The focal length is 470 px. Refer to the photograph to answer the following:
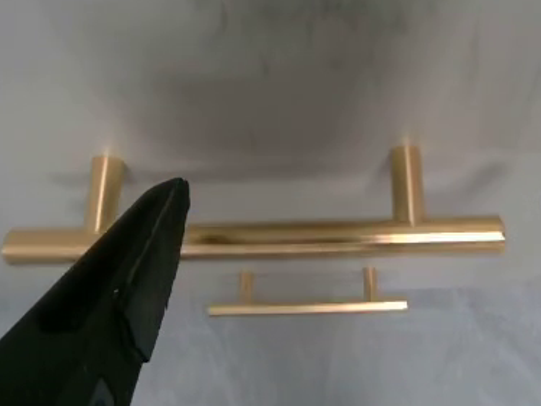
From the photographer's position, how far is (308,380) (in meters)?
0.507

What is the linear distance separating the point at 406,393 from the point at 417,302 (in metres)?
0.097

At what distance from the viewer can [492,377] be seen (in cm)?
47.5

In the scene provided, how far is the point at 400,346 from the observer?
499 mm

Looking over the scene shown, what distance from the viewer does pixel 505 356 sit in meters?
0.478

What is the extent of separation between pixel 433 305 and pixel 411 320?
0.096 ft

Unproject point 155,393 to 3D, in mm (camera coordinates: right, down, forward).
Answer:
(-122, 206, 528)

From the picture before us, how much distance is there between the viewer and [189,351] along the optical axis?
0.535m

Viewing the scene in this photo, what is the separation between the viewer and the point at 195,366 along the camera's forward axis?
1.740 feet

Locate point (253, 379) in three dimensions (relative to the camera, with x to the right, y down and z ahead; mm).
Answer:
(-17, 192, 517)

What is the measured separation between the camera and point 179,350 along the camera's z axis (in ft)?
1.763

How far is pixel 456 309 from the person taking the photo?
49.8cm

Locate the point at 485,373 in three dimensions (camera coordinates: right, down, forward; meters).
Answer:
(0.231, 0.184, 0.477)

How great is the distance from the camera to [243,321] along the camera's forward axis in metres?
0.533
